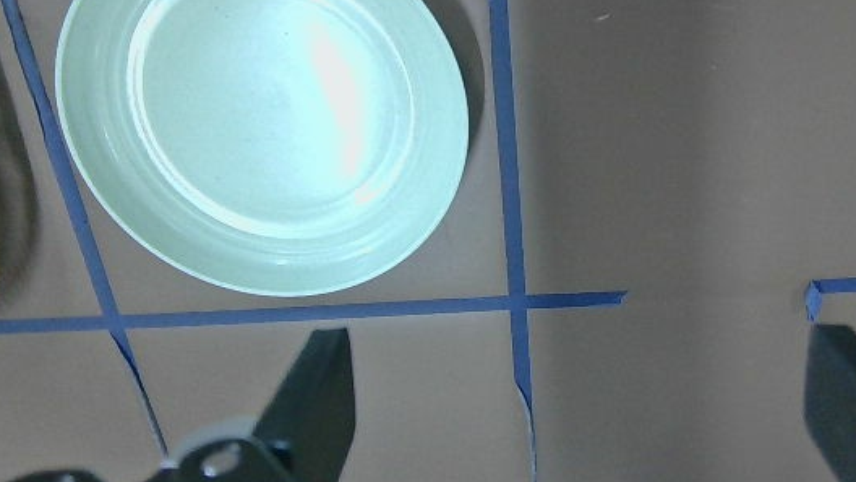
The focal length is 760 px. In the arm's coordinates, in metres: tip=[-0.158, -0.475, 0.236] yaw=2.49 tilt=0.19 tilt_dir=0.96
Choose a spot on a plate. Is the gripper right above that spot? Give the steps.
Plate: at (260, 96)
Spot straight below the gripper: (550, 55)
Offset right in the picture ≈ -0.146 m
Offset up in the picture ≈ -0.016 m
Picture right, in the arm's axes = (cos(yaw), sin(yaw)) = (cos(2.49), sin(2.49)) = (-0.795, 0.606)
Picture up, in the arm's axes = (-sin(yaw), cos(yaw)) = (-0.606, -0.795)
Move = offset right × picture right + offset up × picture up = -0.146 × (-0.795, 0.606) + (-0.016) × (-0.606, -0.795) = (0.126, -0.076) m
Target = tip + move = (-0.158, -0.475) + (0.126, -0.076) = (-0.032, -0.551) m
Distance to move = √(0.126² + (-0.076)²) = 0.147 m
Lined up (within 0.02 m)? 0.147 ≥ 0.02, so no
